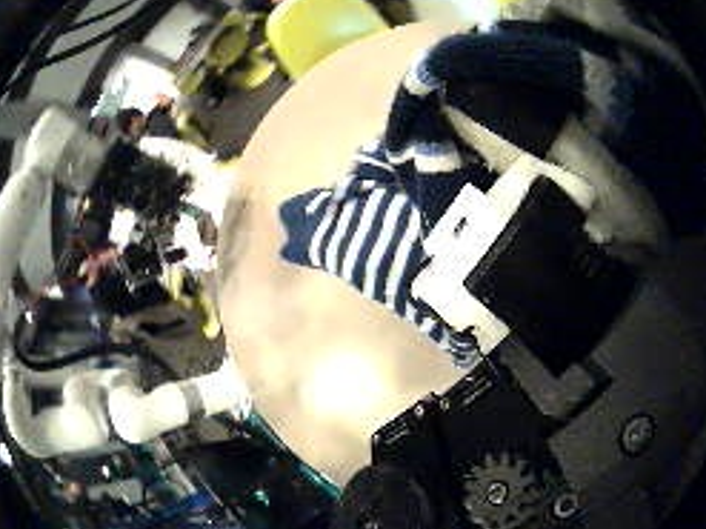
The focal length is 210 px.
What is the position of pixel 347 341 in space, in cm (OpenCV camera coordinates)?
(-0.8, 10.8, 29.0)

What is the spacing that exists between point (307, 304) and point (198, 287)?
1510 millimetres

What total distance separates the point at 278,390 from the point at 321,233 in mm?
285

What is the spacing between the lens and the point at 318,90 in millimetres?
377

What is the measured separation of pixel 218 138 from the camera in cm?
220.5

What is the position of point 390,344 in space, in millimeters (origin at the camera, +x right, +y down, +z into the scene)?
(48, 102, 263)

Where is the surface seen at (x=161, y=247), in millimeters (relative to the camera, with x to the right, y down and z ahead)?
(-317, -31, 282)

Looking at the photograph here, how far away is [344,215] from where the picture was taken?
0.897 feet

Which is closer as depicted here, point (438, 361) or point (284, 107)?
point (438, 361)

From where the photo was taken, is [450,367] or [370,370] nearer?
[450,367]

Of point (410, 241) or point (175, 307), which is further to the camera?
point (175, 307)

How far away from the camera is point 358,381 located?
27.5 centimetres

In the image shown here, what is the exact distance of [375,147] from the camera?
0.763 feet

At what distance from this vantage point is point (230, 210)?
45.9 centimetres

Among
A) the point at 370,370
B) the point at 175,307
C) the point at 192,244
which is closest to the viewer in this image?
the point at 370,370

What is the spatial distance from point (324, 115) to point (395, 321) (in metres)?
0.38

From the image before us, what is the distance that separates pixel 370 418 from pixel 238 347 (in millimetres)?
300

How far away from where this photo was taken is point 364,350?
278mm

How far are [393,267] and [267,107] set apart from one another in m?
2.42

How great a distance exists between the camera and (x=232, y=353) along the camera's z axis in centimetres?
40.5

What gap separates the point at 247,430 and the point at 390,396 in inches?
18.77

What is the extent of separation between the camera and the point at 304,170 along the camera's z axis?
0.36m

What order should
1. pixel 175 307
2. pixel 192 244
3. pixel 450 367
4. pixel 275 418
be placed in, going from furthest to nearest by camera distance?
pixel 175 307
pixel 192 244
pixel 275 418
pixel 450 367
